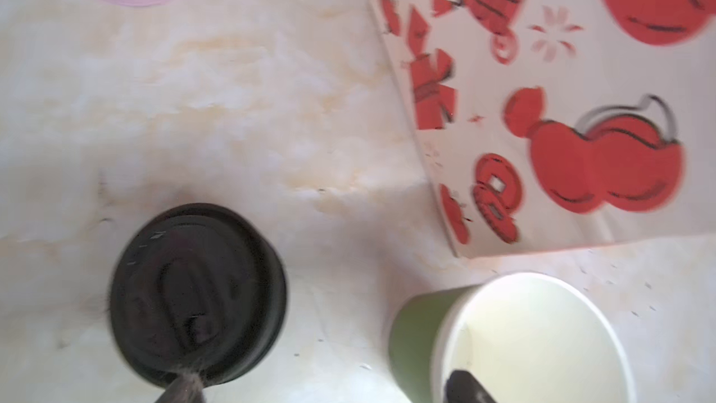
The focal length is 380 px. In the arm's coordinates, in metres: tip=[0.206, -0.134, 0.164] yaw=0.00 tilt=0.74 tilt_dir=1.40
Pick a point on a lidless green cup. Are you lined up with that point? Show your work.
Lidless green cup: pixel (533, 339)
Going straight down, the gripper lands at: (279, 332)
Gap right in the picture ~ 0.132 m
Gap up in the picture ~ -0.001 m
Picture right, in the arm's axes = (cos(yaw), sin(yaw)) = (cos(0.00), sin(0.00)) = (1.000, 0.000)
Picture up, in the arm's axes = (-sin(yaw), cos(yaw)) = (0.000, 1.000)
Move = gap right * picture right + gap up * picture up = 0.132 * (1.000, 0.000) + (-0.001) * (0.000, 1.000) = (0.132, -0.001) m
Goal = tip + move = (0.206, -0.134) + (0.132, -0.001) = (0.338, -0.135) m
Distance to move = sqrt(0.132**2 + (-0.001)**2) = 0.132 m
Lined up (within 0.02 m)? 0.132 >= 0.02, so no
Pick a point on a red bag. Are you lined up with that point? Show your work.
Red bag: pixel (620, 65)
Going straight down, the gripper lands at: (279, 332)
Gap right in the picture ~ 0.115 m
Gap up in the picture ~ 0.098 m
Picture right, in the arm's axes = (cos(yaw), sin(yaw)) = (cos(0.00), sin(0.00)) = (1.000, 0.000)
Picture up, in the arm's axes = (-sin(yaw), cos(yaw)) = (0.000, 1.000)
Move = gap right * picture right + gap up * picture up = 0.115 * (1.000, 0.000) + 0.098 * (0.000, 1.000) = (0.115, 0.098) m
Goal = tip + move = (0.206, -0.134) + (0.115, 0.098) = (0.321, -0.036) m
Distance to move = sqrt(0.115**2 + 0.098**2) = 0.151 m
Lined up (within 0.02 m)? 0.151 >= 0.02, so no
